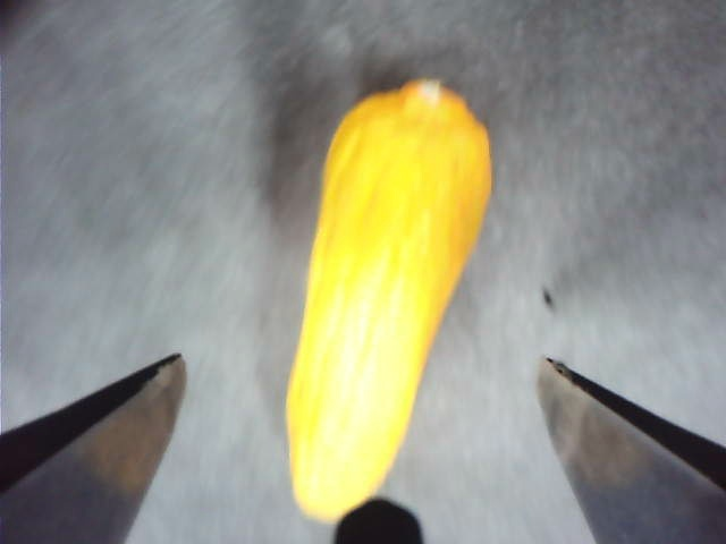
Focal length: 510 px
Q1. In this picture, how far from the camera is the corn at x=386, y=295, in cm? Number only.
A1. 12.4

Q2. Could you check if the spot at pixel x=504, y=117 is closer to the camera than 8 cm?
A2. no

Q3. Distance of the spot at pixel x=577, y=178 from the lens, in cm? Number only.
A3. 14.6

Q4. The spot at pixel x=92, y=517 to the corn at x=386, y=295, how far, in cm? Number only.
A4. 7.3

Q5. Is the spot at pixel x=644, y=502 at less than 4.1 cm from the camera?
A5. no

